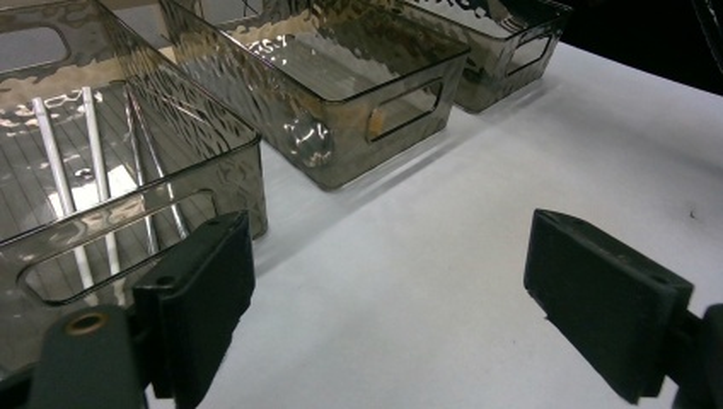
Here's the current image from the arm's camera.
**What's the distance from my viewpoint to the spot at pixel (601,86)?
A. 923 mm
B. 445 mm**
B.

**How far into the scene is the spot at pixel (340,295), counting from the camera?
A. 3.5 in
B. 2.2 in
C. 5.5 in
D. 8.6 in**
D.

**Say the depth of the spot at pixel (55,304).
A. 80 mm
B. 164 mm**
B.

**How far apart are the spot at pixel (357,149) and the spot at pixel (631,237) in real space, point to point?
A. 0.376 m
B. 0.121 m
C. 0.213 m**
C.

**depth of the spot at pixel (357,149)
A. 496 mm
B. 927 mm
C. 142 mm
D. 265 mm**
D.

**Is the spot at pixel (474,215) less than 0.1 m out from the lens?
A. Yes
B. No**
B.

